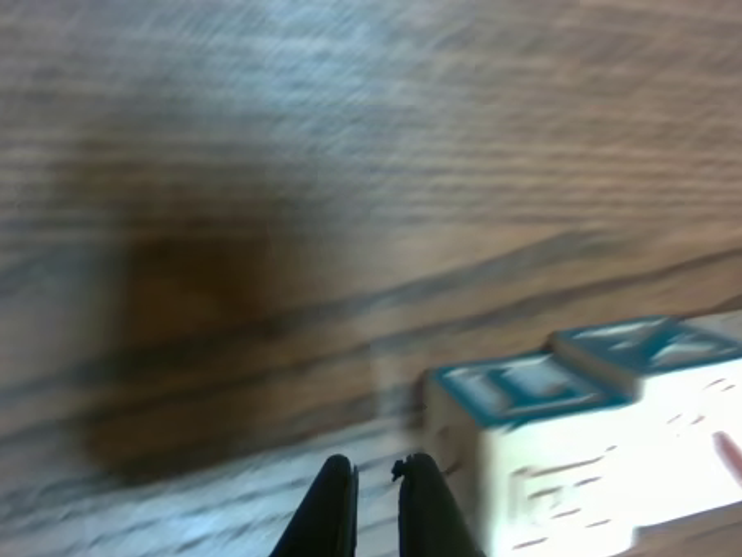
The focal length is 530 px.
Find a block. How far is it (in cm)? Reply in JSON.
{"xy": [695, 375], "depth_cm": 9.2}
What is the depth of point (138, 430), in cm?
9.9
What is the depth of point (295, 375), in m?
0.105
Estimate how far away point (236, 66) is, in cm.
9.1
